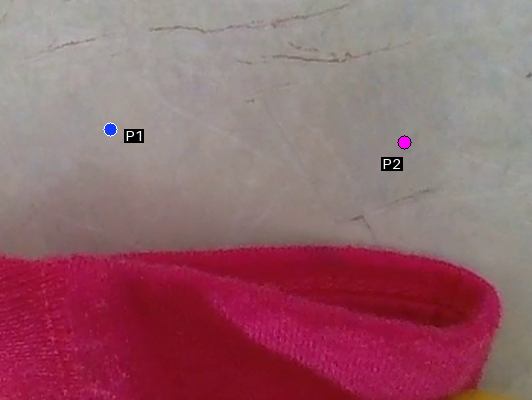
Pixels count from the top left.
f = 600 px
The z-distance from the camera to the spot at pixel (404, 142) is 8.8 centimeters.
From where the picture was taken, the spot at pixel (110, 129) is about 9.2 centimeters away.
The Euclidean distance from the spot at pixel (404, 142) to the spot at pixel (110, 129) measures 4.5 centimeters.
